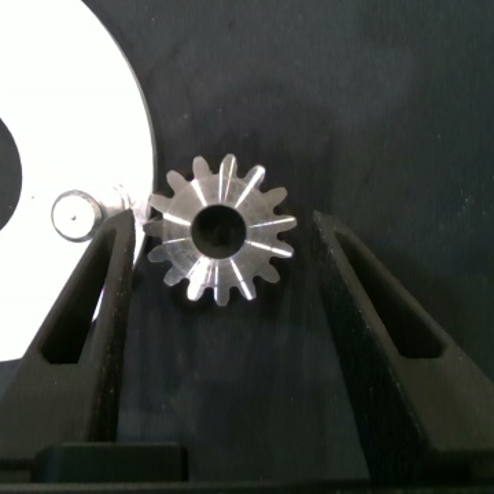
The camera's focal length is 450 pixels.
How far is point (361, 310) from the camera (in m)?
0.087
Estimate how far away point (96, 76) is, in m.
0.135
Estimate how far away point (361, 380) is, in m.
0.088
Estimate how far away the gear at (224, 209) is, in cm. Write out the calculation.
Actual size ≈ 3.6 cm
Edges: (210, 288), (234, 158)
Apparent size = √((234 - 210)² + (288 - 158)²) = 132 px
Distance from the camera = focal length · actual size / apparent size = 450 · 3.6 / 132 = 12.3 cm
